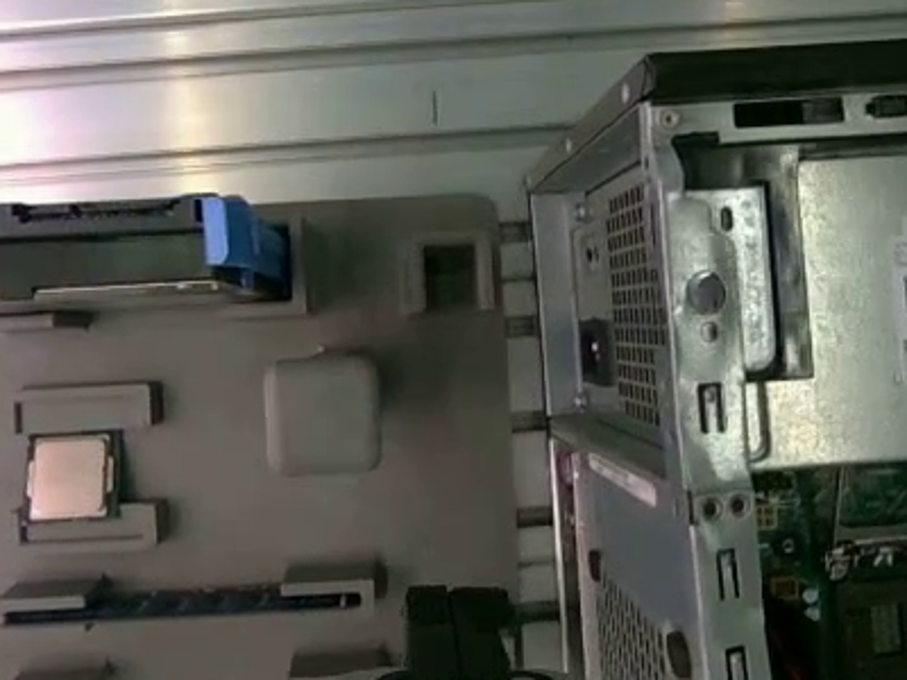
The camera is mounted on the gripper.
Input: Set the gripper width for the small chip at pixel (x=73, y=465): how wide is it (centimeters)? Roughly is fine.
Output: Maybe 3 centimeters.
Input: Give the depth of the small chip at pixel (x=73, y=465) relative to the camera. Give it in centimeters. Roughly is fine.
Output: 36 centimeters.
